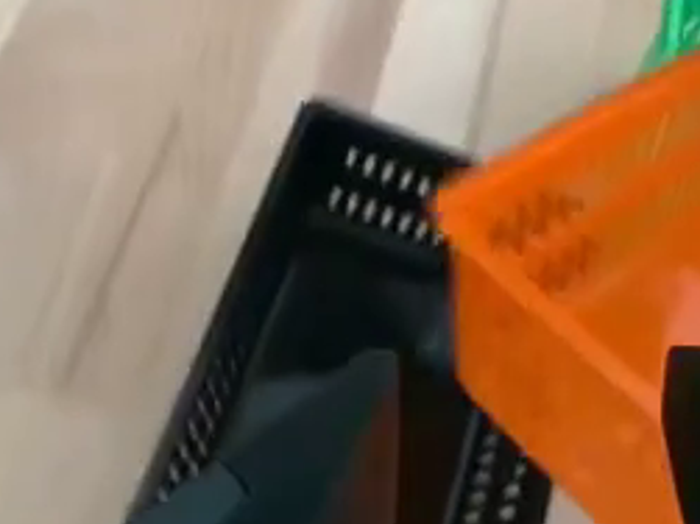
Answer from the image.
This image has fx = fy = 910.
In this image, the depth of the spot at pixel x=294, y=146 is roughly 28.6 centimeters.
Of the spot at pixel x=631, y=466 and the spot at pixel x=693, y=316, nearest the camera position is the spot at pixel x=631, y=466.
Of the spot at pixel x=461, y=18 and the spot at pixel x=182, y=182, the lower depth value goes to the spot at pixel x=182, y=182.
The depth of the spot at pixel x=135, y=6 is 36.4 centimeters.
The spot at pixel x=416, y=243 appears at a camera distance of 33.8 centimeters.
